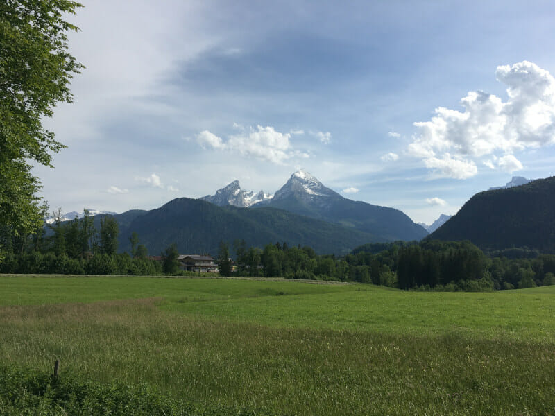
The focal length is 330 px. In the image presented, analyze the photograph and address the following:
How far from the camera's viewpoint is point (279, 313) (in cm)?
3188

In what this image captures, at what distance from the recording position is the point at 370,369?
13.0 m

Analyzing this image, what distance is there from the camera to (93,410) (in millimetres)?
8719

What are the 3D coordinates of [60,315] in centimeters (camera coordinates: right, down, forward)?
(-1849, 920, 2856)

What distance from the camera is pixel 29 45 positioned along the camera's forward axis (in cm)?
1788

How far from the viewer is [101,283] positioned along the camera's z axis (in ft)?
237

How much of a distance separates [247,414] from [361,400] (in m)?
3.66

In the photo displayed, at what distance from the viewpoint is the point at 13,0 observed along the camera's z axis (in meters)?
19.1

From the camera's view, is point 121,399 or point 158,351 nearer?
point 121,399

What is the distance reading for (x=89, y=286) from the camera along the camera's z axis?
6419 centimetres

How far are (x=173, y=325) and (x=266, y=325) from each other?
6737mm

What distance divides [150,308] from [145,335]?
672 inches

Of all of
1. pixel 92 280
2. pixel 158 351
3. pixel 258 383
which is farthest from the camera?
pixel 92 280

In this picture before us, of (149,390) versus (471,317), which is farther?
(471,317)

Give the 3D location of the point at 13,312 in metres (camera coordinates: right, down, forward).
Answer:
(-23.86, 9.44, 30.28)

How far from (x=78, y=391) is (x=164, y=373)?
142 inches

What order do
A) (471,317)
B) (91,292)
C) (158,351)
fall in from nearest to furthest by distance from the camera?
(158,351)
(471,317)
(91,292)

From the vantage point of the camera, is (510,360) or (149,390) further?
(510,360)

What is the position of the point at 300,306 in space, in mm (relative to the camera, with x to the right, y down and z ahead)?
(2623, 11159, 37812)

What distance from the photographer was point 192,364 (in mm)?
14109

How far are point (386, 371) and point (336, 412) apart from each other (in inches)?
171

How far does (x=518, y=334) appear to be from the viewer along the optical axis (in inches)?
778

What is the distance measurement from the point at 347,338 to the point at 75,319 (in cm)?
2115
